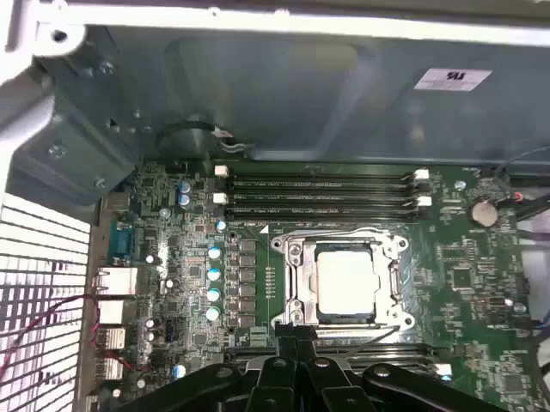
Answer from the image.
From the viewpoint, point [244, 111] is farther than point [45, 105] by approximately 7.9cm.
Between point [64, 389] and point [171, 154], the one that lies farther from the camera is point [171, 154].
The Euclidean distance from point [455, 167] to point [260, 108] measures 17.6cm.
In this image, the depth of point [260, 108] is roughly 19.6cm.
